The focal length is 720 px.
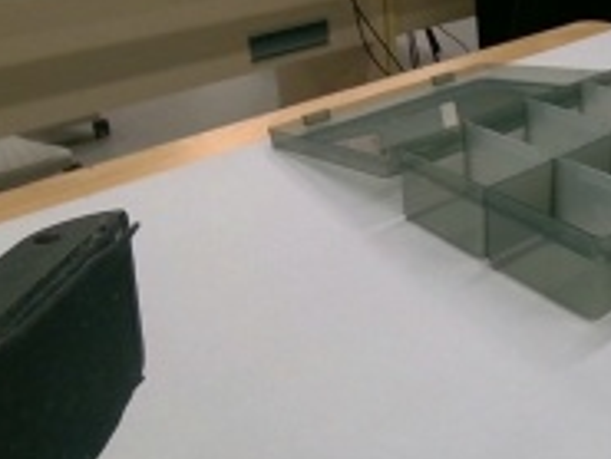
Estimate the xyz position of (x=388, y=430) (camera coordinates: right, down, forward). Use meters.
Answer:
(0.029, 0.068, 0.244)

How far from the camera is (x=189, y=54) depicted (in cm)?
147.4

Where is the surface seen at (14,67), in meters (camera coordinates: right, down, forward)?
(-0.509, -0.289, 1.317)

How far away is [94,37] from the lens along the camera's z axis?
1368 millimetres

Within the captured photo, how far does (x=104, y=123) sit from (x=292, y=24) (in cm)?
75.5

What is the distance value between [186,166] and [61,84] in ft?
3.329

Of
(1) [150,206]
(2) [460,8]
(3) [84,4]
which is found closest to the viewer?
(1) [150,206]

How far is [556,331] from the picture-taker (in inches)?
10.97

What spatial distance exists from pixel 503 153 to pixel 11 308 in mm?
312

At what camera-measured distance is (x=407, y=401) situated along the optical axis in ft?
0.838

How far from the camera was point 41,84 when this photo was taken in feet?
4.445

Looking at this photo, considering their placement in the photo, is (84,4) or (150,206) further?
(84,4)

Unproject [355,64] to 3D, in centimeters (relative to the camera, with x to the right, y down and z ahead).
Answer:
(12.5, -40.7, 173.8)

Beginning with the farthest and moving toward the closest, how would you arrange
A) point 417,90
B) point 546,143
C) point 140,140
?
point 140,140
point 417,90
point 546,143

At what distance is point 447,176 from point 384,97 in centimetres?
19.6

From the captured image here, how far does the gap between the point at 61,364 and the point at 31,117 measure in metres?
1.395

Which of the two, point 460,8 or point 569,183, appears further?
point 460,8

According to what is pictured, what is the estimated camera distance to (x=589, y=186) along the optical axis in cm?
31.2

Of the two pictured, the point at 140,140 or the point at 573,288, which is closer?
the point at 573,288

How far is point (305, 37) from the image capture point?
1.583 m

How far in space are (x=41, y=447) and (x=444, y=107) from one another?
450 mm

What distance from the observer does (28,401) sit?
71 millimetres

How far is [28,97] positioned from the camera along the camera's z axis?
1.353 m
